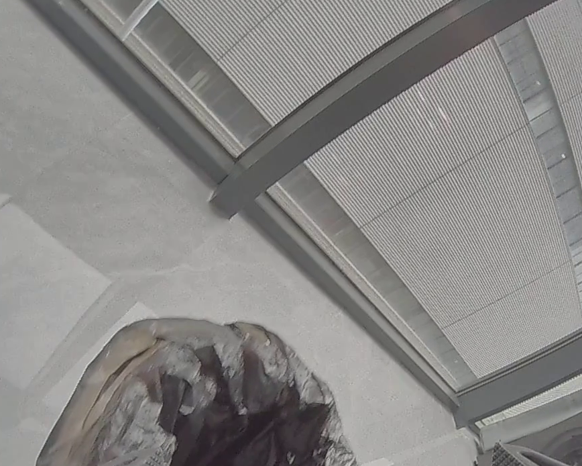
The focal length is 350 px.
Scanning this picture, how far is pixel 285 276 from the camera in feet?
2.908

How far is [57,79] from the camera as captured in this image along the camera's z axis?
0.588 m

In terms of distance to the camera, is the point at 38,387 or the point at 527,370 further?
the point at 527,370

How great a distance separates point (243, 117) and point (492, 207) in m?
0.725

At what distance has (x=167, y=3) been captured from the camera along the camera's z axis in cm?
70.0

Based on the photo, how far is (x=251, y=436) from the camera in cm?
24.4

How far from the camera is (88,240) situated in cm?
47.5

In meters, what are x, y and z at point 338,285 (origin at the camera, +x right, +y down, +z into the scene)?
(0.139, 0.155, 1.010)

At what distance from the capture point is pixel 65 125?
0.550 meters

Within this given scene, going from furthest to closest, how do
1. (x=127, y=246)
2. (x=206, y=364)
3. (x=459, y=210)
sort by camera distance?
(x=459, y=210) → (x=127, y=246) → (x=206, y=364)

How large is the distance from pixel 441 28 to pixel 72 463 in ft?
2.550

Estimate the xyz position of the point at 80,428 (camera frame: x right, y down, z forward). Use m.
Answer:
(-0.107, 0.092, 0.142)

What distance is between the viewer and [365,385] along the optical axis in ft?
2.942

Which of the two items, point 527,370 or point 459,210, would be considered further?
point 527,370

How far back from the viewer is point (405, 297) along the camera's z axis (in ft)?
3.685

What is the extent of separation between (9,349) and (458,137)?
0.946 metres

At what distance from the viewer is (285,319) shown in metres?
0.774

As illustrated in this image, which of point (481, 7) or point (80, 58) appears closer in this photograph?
point (481, 7)

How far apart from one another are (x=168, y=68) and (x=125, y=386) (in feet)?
2.672

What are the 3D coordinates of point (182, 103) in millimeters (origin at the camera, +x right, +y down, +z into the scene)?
(-268, -322, 832)

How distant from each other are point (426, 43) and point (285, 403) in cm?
66.0

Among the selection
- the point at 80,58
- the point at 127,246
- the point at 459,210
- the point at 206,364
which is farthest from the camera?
the point at 459,210

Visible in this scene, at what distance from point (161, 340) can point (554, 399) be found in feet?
6.330
